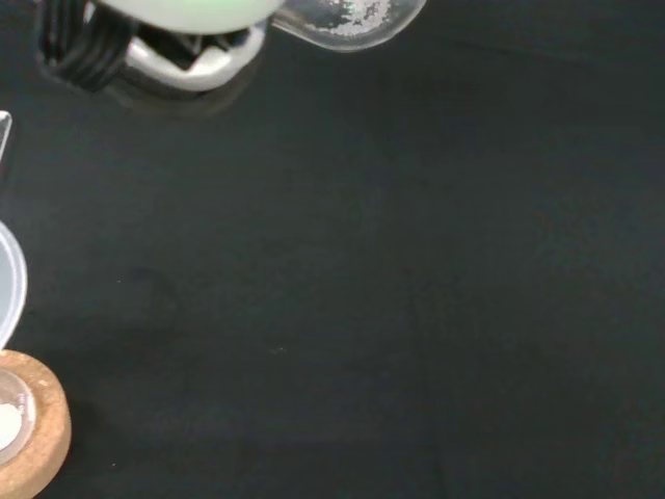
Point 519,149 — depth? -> roughly 57.5 cm
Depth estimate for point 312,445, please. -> roughly 38.1 cm
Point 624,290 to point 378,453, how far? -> roughly 25.6 cm
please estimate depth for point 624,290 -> roughly 51.2 cm
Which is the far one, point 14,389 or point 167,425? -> point 167,425
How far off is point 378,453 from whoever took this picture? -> roughly 38.8 cm
